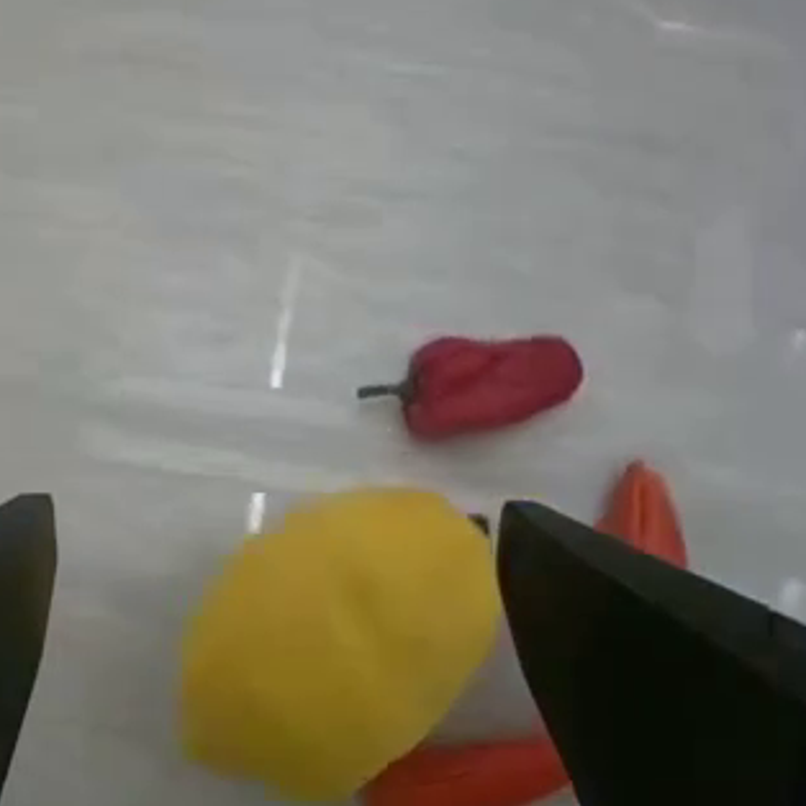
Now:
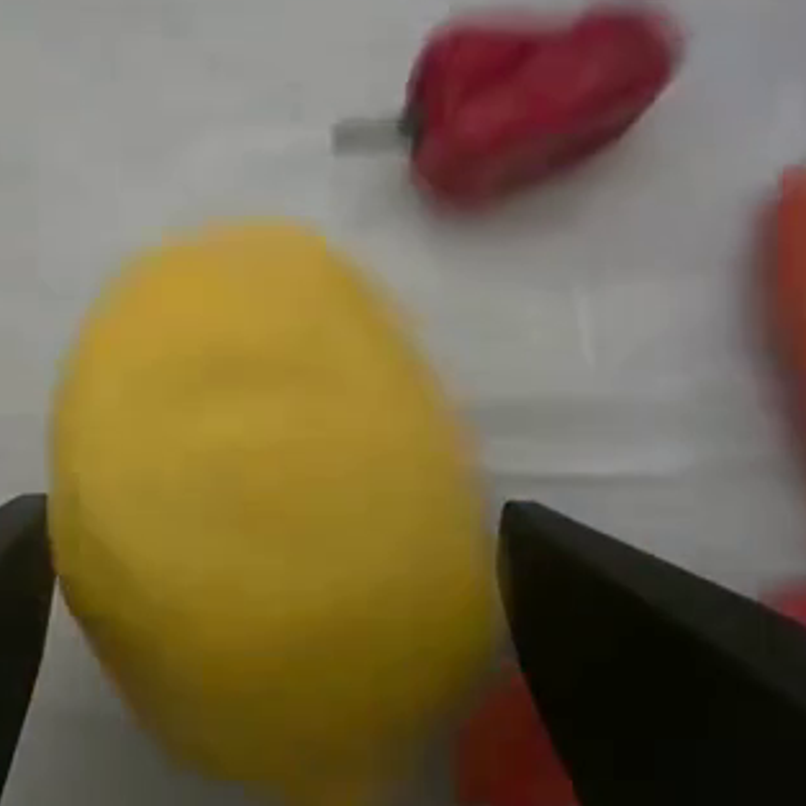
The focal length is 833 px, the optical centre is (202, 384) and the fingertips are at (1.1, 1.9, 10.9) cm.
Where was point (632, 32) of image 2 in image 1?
[555, 356]
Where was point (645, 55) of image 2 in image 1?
[560, 373]
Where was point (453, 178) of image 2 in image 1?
[424, 425]
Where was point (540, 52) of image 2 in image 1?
[494, 360]
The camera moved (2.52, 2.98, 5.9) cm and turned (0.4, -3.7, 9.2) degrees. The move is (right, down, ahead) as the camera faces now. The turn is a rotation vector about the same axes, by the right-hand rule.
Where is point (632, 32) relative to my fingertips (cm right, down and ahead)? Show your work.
Same point in image 1: (555, 356)
Lens distortion: small
Corrected for the turn = (555, 356) rotated by (-0.4, 3.7, -9.2) degrees = (611, 299)
Disparity in y = 299 - 32 = 267 px
Pixels from centre = 299 - 384 = -85 px
Depth = (focal length × move down - pixels from centre × move ahead) / disparity = (833 × 2.98 - (-85) × 5.9) / 267 = (2482.34 - (-501.5)) / 267 = 2983.84 / 267 = 11.2 cm
Right of the camera = (x - centre x) × depth / focal length = (632 - 202) × 11.2 / 833 = 5.8 cm
Down from the camera = (y - centre y) × depth / focal length = (32 - 384) × 11.2 / 833 = -4.7 cm
From the fingertips = (right, down, depth) - fingertips = (5.8, -4.7, 11.2) - (1.1, 1.9, 10.9) = (4.7, -6.6, 0.3) cm
Would closing now pinch that exact spot? no
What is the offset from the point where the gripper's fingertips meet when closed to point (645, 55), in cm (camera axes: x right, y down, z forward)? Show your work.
Same point in image 1: (560, 373)
Lens distortion: small
Corrected for the turn = (560, 373) rotated by (-0.4, 3.7, -9.2) degrees = (619, 315)
Disparity in y = 315 - 55 = 260 px
Pixels from centre = 315 - 384 = -69 px
Depth = (focal length × move down - pixels from centre × move ahead) / disparity = (833 × 2.98 - (-69) × 5.9) / 260 = (2482.34 - (-407.1)) / 260 = 2889.44 / 260 = 11.1 cm
Right of the camera = (x - centre x) × depth / focal length = (645 - 202) × 11.1 / 833 = 5.9 cm
Down from the camera = (y - centre y) × depth / focal length = (55 - 384) × 11.1 / 833 = -4.4 cm
From the fingertips = (right, down, depth) - fingertips = (5.9, -4.4, 11.1) - (1.1, 1.9, 10.9) = (4.8, -6.3, 0.2) cm
Would closing now pinch that exact spot? no
